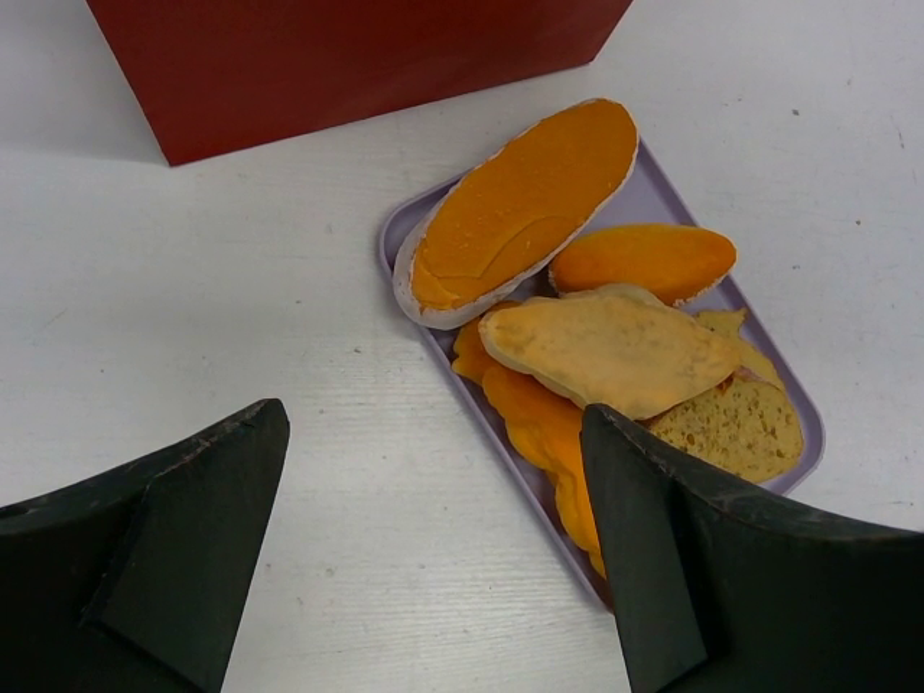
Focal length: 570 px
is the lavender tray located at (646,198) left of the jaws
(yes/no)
no
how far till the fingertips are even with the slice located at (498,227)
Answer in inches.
7.5
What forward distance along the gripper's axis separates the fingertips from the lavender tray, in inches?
10.9
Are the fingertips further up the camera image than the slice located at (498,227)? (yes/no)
no
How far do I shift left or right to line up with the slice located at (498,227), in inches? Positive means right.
1.3
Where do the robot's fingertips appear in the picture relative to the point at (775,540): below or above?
above
